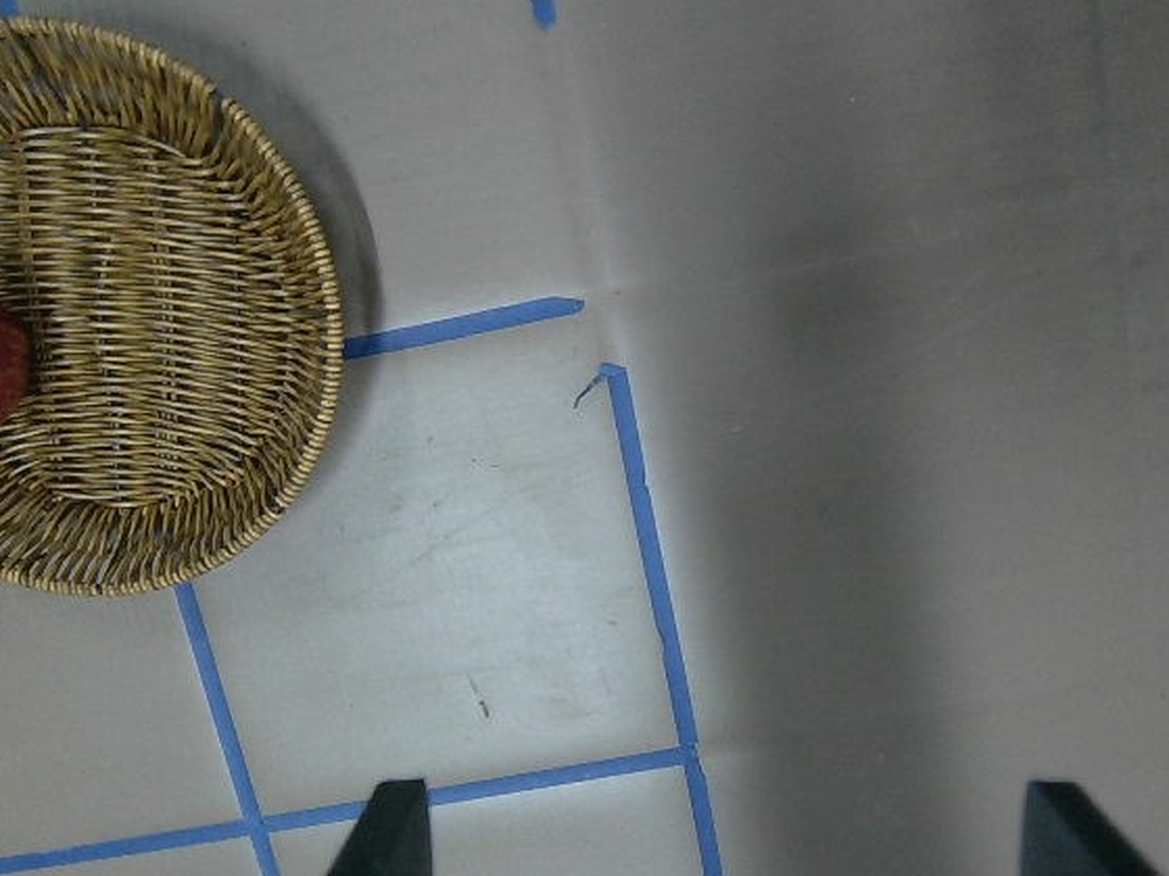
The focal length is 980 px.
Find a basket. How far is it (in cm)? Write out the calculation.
Location: (130, 213)
Endpoints: (147, 46), (147, 589)
Span in the image = 589 − 46 = 543 px
Real span ≈ 23.9 cm
Depth = focal length × real span / span in the image = 980 × 23.9 / 543 = 43.1 cm
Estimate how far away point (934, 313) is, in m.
0.46
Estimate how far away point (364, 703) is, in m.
0.51
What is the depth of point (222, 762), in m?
0.52
